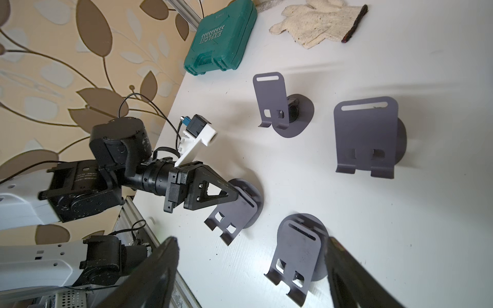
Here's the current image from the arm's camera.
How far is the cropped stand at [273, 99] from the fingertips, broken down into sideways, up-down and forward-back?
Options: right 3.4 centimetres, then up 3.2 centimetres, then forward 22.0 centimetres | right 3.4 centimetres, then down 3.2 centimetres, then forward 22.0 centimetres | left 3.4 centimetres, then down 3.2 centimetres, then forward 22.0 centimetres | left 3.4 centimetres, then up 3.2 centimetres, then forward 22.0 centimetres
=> right 3.4 centimetres, then up 3.2 centimetres, then forward 22.0 centimetres
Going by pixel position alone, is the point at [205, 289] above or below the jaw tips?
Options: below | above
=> below
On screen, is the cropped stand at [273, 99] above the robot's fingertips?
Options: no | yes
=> yes
